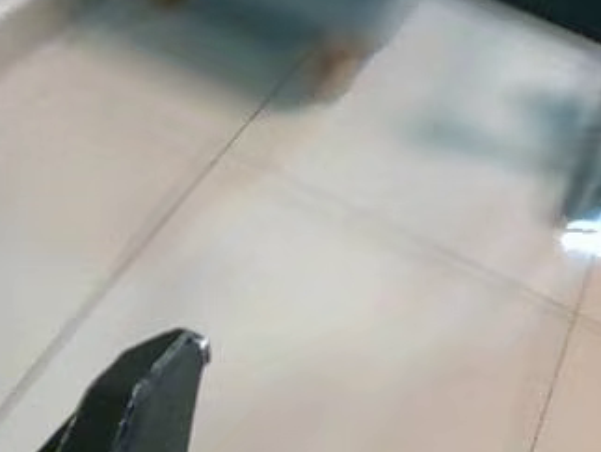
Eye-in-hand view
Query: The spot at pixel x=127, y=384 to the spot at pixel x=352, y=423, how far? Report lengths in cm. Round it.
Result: 82 cm
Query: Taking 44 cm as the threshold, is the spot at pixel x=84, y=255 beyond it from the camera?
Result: Yes
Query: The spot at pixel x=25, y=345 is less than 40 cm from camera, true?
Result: No
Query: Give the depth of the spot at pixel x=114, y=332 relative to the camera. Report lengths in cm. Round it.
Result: 91 cm
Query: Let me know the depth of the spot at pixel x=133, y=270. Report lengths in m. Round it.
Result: 0.96 m
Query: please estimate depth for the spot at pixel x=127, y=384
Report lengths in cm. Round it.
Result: 9 cm
